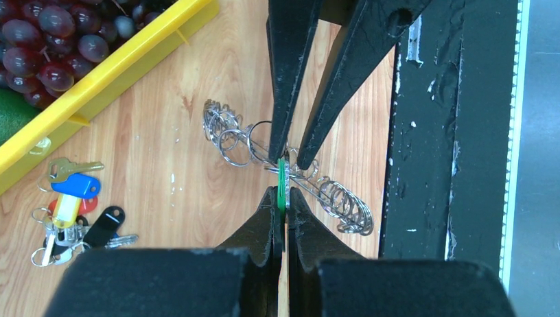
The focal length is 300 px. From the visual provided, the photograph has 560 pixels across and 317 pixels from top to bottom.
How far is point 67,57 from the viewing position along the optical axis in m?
0.229

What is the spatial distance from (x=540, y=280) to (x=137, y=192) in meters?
0.409

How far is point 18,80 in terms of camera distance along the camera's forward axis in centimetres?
22.6

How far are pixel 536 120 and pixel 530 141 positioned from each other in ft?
0.073

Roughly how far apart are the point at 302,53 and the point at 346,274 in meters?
0.092

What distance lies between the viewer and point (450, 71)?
29.3cm

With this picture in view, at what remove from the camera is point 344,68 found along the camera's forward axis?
10.9 cm

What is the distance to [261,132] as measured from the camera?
11.69 inches

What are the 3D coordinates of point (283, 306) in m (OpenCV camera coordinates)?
(0.001, 0.047, 0.094)

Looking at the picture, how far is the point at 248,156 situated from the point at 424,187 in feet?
0.582

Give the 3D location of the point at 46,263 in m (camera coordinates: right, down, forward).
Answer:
(-0.227, 0.102, 0.290)

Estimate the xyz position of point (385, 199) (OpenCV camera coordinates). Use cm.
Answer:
(10.6, 4.1, 29.4)

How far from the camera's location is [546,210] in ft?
0.938

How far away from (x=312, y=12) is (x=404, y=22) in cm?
3.1

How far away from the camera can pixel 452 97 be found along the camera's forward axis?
292 mm

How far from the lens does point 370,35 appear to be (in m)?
0.101

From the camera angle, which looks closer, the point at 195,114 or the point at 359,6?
the point at 359,6

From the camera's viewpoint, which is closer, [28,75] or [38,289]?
[28,75]

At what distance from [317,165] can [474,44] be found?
0.660ft

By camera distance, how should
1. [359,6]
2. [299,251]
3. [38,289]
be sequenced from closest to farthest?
[299,251] → [359,6] → [38,289]

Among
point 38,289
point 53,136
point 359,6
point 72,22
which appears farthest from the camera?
point 38,289

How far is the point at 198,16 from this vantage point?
0.276 m
